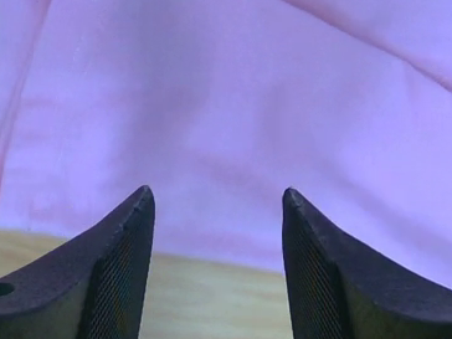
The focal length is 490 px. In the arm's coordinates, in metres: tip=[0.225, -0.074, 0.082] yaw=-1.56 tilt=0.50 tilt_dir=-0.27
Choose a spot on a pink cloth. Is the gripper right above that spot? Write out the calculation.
Pink cloth: at (359, 20)
Going straight down, the gripper lands at: (194, 123)
Offset right in the picture ~ 0.069 m
Offset up in the picture ~ 0.044 m
Picture right, in the arm's axes = (cos(yaw), sin(yaw)) = (cos(-1.56), sin(-1.56)) = (0.011, -1.000)
Picture up, in the arm's axes = (-sin(yaw), cos(yaw)) = (1.000, 0.011)
Move = offset right * picture right + offset up * picture up = 0.069 * (0.011, -1.000) + 0.044 * (1.000, 0.011) = (0.045, -0.069) m
Target = tip + move = (0.225, -0.074) + (0.045, -0.069) = (0.270, -0.143) m
Distance to move = sqrt(0.045**2 + (-0.069)**2) = 0.082 m
Lined up (within 0.02 m)? 0.082 >= 0.02, so no
